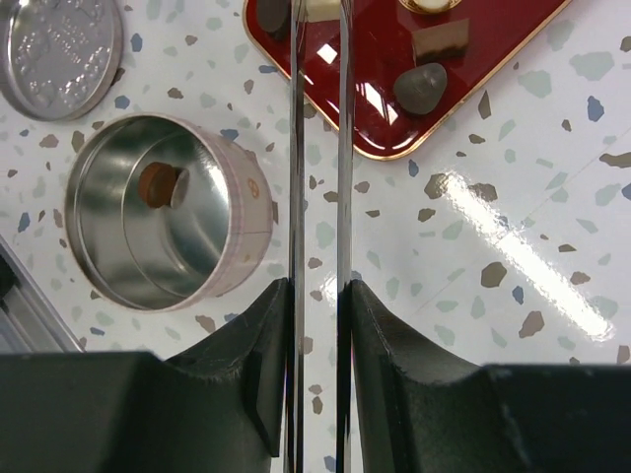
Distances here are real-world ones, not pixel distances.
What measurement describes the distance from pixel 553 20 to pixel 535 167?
0.306 feet

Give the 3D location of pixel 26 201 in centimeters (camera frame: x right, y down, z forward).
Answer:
(-28.4, -3.9, 36.6)

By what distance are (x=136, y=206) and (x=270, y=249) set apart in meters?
0.120

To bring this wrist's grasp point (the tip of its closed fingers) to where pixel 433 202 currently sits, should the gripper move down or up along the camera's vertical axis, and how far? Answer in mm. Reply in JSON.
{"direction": "up", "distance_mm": 46}

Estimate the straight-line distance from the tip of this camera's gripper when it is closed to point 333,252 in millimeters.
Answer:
140

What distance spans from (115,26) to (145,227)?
171 millimetres

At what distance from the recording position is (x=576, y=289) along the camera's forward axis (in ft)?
0.811

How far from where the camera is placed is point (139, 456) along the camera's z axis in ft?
0.109

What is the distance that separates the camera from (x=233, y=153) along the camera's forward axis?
268 mm

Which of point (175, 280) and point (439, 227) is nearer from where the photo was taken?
point (439, 227)

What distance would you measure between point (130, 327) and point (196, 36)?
25.3 centimetres

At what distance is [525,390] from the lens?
0.033 metres

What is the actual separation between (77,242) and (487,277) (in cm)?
29.0

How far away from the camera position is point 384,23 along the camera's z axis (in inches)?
10.63

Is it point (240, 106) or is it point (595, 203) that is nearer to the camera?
point (595, 203)

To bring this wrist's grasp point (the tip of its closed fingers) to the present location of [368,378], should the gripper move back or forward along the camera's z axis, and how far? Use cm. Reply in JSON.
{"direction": "back", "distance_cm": 6.5}

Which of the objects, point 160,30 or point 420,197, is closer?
point 420,197

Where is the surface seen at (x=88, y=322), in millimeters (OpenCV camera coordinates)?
(-215, 73, 352)

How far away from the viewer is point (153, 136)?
29.3cm

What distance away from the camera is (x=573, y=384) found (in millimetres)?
33

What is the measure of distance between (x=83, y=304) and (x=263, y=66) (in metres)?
0.266

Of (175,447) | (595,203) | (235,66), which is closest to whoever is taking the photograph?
(175,447)

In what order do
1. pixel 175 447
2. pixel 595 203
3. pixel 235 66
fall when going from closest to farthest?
pixel 175 447, pixel 595 203, pixel 235 66

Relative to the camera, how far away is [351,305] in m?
0.123

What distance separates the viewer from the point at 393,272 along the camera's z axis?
0.278 meters

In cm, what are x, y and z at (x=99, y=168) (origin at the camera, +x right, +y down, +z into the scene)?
(-16.6, -5.5, 28.5)

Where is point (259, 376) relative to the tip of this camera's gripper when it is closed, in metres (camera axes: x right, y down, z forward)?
(-0.010, 0.007, -0.078)
